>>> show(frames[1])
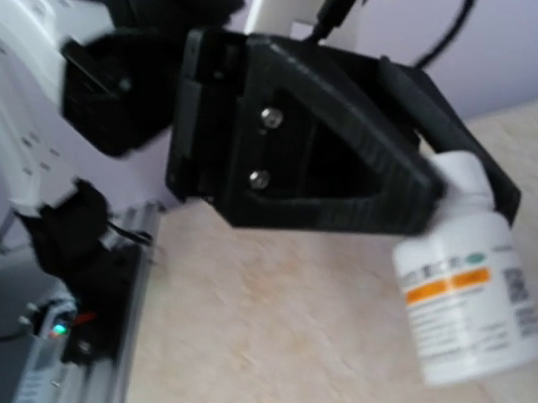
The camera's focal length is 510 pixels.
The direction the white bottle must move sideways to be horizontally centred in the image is left.
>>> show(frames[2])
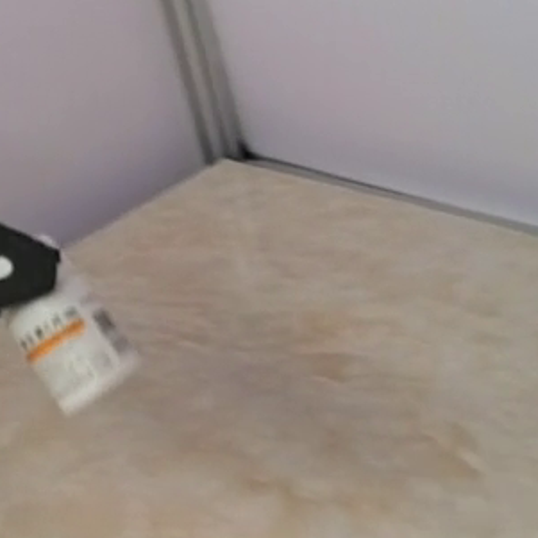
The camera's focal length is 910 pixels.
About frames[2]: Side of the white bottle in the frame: left.
